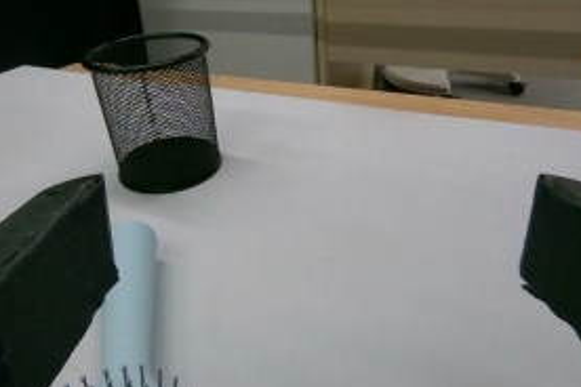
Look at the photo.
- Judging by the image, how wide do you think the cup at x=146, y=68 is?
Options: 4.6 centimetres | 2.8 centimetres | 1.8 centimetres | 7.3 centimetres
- 7.3 centimetres
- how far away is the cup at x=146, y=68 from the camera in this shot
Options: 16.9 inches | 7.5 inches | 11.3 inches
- 11.3 inches
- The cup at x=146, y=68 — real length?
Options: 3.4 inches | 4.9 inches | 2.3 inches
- 4.9 inches
